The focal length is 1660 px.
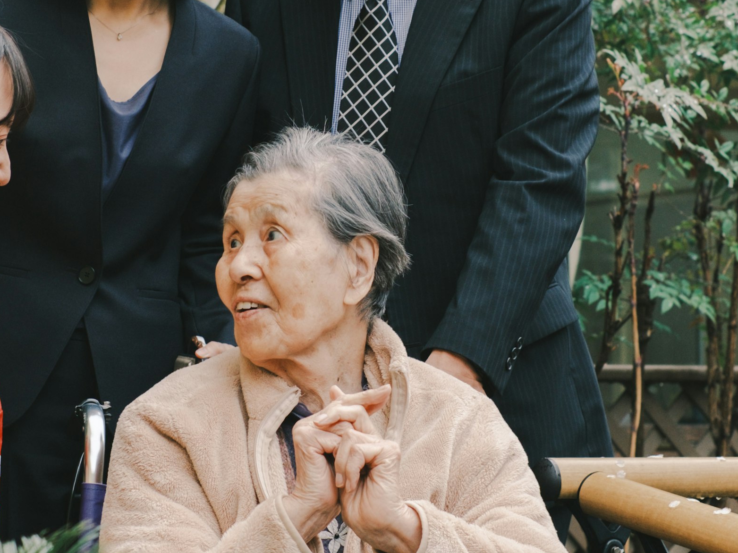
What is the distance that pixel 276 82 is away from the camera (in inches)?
109

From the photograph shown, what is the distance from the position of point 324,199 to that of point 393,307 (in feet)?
1.41

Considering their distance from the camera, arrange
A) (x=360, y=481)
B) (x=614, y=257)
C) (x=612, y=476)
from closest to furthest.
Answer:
(x=360, y=481)
(x=612, y=476)
(x=614, y=257)

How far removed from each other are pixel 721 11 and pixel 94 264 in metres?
2.48

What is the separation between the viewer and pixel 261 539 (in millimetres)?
2018

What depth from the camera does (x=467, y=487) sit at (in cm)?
224

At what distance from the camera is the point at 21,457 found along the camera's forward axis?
2525 mm

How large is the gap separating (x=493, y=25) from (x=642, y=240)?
2.91 metres

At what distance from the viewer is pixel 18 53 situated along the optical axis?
218 centimetres

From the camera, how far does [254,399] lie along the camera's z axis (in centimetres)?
224

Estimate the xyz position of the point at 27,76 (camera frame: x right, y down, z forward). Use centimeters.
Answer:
(-45, -27, 218)

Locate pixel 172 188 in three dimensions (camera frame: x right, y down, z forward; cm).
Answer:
(-31, -14, 257)

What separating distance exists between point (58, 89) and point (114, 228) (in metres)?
0.23

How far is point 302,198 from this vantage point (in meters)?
2.22

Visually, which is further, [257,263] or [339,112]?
[339,112]

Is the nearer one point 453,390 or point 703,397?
point 453,390

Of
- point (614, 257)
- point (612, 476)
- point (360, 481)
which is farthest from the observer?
point (614, 257)

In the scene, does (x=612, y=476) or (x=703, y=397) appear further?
(x=703, y=397)

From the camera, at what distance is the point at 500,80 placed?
102 inches

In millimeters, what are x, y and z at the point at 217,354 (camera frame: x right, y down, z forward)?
(-213, 109, 2329)

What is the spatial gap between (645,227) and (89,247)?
2.49 metres

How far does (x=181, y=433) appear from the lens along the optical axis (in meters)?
2.20

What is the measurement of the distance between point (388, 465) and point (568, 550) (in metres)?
0.38
